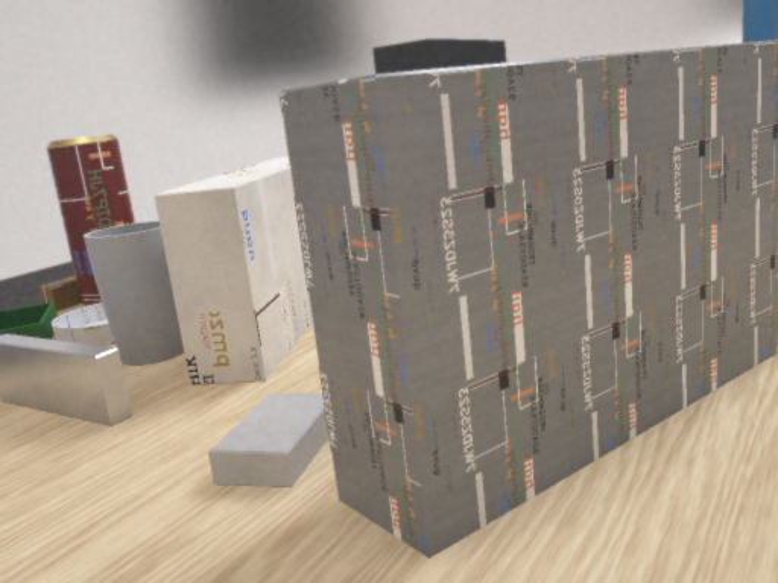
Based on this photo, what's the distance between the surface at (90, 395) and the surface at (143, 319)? 82 millimeters.
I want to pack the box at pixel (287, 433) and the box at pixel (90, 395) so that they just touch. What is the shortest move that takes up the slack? 77 millimeters.
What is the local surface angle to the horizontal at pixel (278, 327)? 90°.
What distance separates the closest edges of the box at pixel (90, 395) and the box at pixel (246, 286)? 40 millimeters.
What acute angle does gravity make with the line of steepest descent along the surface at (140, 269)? 3°.
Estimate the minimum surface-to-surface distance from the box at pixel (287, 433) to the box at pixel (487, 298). 21 millimeters.
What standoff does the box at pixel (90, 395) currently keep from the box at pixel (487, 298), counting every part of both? 144 millimeters.
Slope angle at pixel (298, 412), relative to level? 0°.
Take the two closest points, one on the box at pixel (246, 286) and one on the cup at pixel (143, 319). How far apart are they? 23 millimeters.
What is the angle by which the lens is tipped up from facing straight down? 76°.
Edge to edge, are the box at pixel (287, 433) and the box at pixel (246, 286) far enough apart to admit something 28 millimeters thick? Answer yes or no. Yes.
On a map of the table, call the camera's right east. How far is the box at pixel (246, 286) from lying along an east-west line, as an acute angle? 82°.
